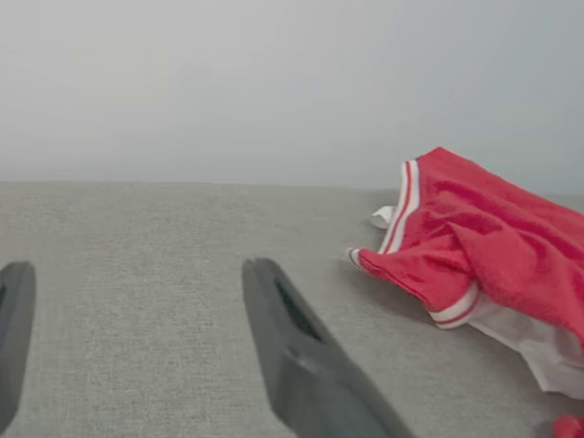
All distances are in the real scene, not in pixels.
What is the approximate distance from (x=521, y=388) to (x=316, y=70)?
39.5cm

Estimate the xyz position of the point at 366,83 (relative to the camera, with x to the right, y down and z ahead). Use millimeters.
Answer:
(82, -156, 641)

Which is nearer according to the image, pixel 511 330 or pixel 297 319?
pixel 297 319

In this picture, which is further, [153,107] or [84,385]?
[153,107]

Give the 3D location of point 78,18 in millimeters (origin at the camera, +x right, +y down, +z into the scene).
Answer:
(-210, -203, 485)

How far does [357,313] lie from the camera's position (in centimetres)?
34.8

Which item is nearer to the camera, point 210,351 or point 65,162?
point 210,351

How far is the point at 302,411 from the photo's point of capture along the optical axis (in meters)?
0.08

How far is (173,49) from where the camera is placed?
1.766 feet

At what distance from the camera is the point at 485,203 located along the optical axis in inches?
15.90

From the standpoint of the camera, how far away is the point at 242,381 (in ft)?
0.95

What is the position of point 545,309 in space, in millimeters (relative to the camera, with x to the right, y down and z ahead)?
(123, 45, 307)

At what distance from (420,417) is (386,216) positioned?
0.18 metres

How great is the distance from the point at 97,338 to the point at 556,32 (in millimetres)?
644

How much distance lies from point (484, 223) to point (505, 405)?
109mm

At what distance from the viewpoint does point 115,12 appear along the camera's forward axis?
0.50 meters

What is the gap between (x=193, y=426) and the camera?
0.854 feet

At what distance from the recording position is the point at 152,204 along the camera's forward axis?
41.8 centimetres

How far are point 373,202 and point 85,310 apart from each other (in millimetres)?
264

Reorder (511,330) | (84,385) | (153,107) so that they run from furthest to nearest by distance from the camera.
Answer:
(153,107), (511,330), (84,385)

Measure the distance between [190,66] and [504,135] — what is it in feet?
1.38

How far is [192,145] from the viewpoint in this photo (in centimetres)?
60.3

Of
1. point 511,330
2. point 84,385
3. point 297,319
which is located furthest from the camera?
point 511,330
